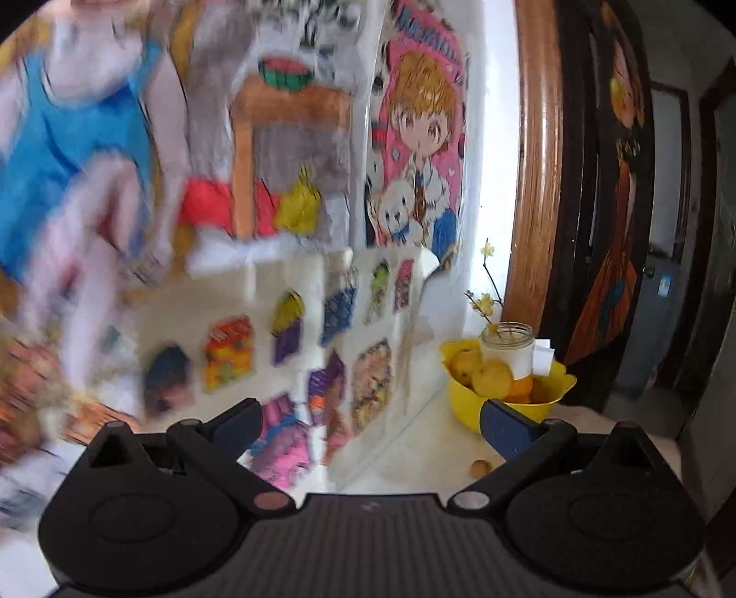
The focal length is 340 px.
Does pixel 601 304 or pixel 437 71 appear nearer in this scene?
pixel 437 71

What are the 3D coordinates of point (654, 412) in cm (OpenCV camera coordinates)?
(168.6, 57.4, 144.7)

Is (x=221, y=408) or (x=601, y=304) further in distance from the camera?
(x=601, y=304)

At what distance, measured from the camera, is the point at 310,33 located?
19.1 cm

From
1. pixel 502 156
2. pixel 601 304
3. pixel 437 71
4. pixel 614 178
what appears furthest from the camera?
pixel 601 304

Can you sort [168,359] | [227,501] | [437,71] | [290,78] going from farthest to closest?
[437,71], [290,78], [168,359], [227,501]

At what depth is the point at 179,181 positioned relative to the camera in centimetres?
14.9

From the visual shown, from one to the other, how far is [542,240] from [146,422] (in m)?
0.552

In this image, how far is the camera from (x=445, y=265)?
472 millimetres

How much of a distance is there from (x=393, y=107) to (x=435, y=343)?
33.8 centimetres

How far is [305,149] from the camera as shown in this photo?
8.46 inches

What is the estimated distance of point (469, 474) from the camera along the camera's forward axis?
38.9cm

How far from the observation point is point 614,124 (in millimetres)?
625

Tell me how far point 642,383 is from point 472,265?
6.069 feet

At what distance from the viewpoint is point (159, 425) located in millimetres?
164

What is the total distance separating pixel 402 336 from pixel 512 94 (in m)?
0.436

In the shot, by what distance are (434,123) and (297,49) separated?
0.213m

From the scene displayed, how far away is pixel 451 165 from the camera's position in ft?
1.351

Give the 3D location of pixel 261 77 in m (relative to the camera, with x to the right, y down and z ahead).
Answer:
(-0.073, -0.157, 0.173)

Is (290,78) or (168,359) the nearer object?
(168,359)

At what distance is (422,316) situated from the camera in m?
0.455

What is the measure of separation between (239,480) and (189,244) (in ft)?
0.454

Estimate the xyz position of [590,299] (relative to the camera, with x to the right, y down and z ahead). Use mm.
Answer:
(585, -45, 778)
